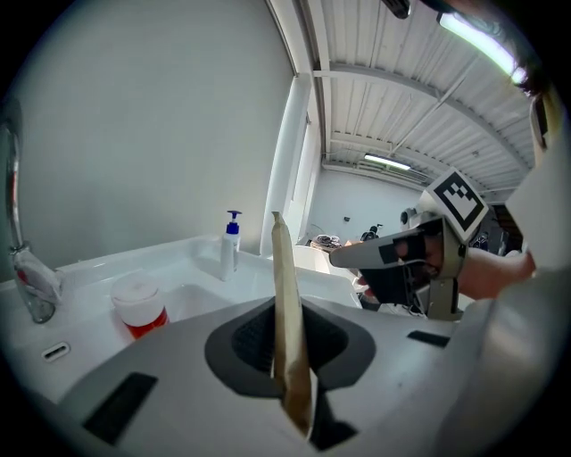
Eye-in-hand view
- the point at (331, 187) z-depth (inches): 146.3
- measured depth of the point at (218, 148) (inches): 20.4
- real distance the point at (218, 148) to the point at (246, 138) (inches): 9.6
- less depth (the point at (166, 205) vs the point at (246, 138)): point at (166, 205)
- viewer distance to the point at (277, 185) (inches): 44.9
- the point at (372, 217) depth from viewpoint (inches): 138.5
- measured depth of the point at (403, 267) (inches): 4.8
